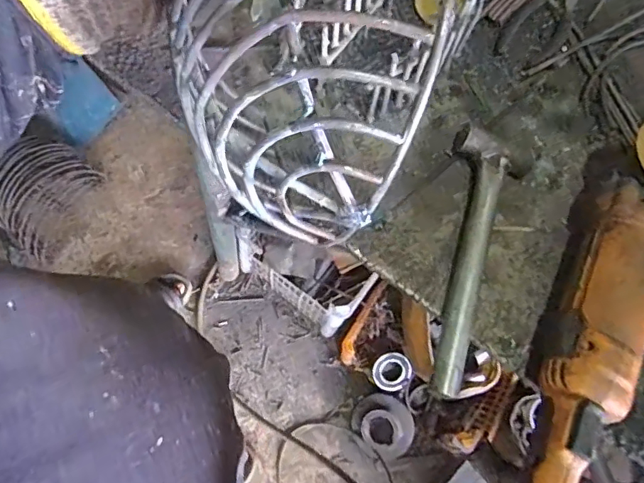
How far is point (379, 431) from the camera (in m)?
1.14
